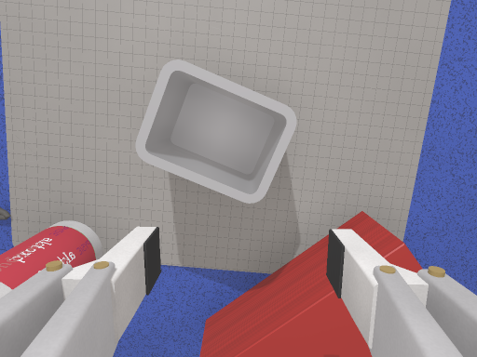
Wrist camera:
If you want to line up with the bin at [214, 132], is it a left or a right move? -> It's left for the bin at [214, 132].
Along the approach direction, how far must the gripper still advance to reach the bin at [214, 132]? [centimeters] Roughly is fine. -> Roughly 15 cm ahead of the tips.
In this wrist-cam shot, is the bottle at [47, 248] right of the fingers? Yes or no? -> No.
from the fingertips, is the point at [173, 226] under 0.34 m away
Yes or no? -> Yes.
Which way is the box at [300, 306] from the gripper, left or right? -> Right, judging by the image.
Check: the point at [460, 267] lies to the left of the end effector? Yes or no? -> No.
